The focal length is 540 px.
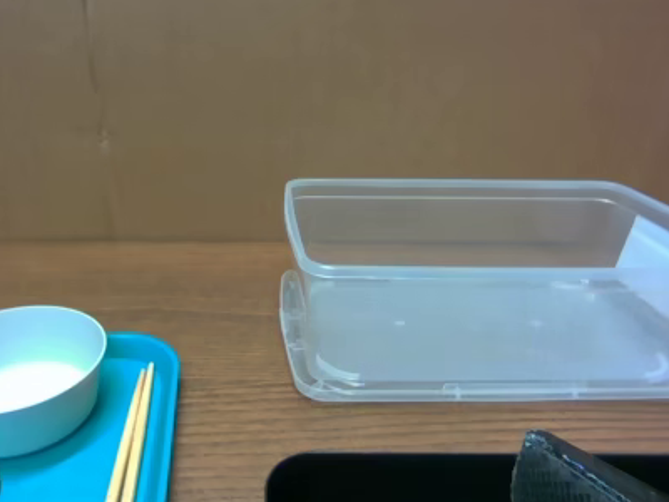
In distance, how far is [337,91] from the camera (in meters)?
0.57

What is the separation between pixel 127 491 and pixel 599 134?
0.59 metres

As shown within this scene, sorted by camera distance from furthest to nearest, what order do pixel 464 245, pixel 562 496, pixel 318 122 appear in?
pixel 318 122, pixel 464 245, pixel 562 496

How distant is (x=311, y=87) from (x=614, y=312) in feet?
1.13

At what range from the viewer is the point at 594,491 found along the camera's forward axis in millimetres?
79

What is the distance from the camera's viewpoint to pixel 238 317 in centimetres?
48.2

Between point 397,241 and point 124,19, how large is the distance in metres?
0.34

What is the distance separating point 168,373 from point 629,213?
1.380 feet

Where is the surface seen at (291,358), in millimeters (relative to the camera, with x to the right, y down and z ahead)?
(-34, 84, 421)

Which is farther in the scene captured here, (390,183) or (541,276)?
(390,183)

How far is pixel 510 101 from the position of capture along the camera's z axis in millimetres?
603

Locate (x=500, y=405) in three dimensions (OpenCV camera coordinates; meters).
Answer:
(0.115, 0.109, 0.400)

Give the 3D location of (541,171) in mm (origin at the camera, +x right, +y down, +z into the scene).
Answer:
(225, -88, 643)

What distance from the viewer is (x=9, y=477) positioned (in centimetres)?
29.1

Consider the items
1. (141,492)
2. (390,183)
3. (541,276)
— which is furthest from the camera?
(390,183)

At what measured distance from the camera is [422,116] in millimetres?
597

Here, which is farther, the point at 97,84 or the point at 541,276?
the point at 97,84

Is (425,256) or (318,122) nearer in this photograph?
(425,256)

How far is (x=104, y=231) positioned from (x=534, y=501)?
59.8 cm

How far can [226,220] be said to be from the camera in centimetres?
62.0

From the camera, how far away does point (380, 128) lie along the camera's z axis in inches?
23.47

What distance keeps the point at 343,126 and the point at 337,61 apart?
0.07 meters

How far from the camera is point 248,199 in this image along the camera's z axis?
612 millimetres
